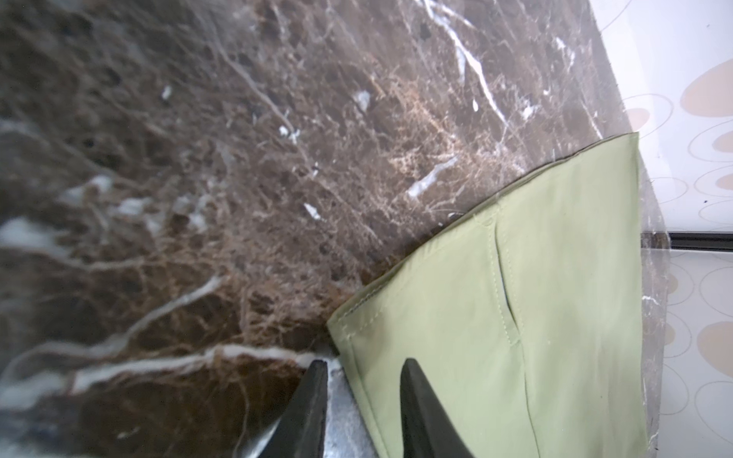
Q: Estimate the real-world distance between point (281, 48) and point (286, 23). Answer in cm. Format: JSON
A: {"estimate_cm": 0.9}
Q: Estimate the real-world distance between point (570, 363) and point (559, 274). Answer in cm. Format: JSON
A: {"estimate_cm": 6.9}
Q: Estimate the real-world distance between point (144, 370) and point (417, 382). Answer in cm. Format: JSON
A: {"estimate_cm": 7.8}
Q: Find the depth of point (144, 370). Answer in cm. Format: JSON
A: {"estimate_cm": 6.9}
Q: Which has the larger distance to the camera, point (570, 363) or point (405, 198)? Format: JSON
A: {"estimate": "point (570, 363)"}
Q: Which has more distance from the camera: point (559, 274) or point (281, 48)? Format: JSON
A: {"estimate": "point (559, 274)"}
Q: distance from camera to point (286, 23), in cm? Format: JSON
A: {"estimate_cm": 9.1}
